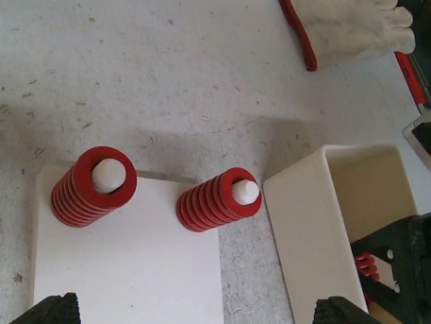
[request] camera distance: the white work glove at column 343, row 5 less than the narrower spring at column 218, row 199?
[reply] no
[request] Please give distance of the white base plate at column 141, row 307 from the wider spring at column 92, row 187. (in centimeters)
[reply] Around 9cm, point to point.
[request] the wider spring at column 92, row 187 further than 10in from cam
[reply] no
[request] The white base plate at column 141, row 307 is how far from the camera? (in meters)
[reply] That's 0.21m.
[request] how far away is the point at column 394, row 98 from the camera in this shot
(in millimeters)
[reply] About 518mm.
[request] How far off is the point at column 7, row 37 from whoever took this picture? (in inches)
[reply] Maybe 9in.
